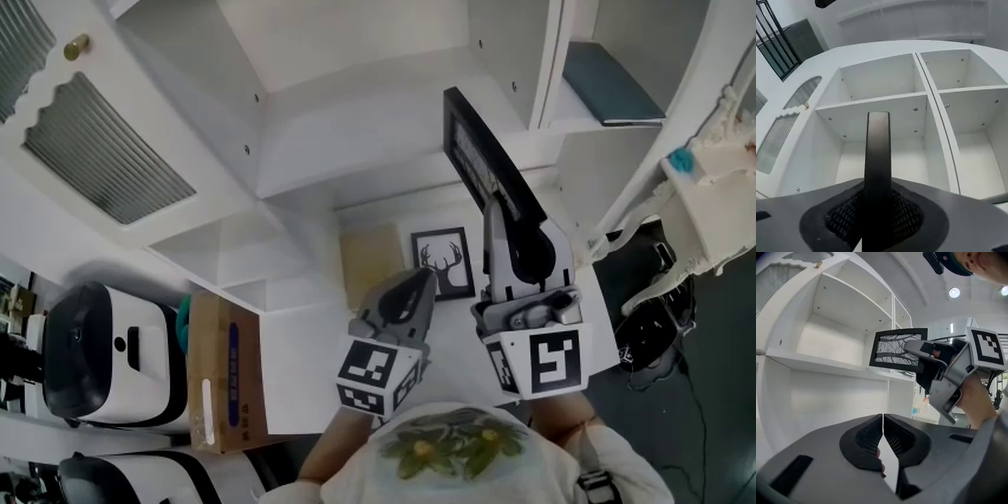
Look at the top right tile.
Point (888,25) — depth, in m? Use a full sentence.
The camera is separated from point (888,25) by 2.70 meters.
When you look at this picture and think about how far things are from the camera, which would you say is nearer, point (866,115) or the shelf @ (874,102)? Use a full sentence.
Comparing point (866,115) and the shelf @ (874,102), the smaller distance from the camera belongs to the shelf @ (874,102).
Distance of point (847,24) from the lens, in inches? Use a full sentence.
The distance from the camera to point (847,24) is 104 inches.
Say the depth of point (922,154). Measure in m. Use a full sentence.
Seen from the camera, point (922,154) lies at a depth of 0.47 meters.
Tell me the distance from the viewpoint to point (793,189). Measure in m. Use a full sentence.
Point (793,189) appears at a camera distance of 0.28 meters.
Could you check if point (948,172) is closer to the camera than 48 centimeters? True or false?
true
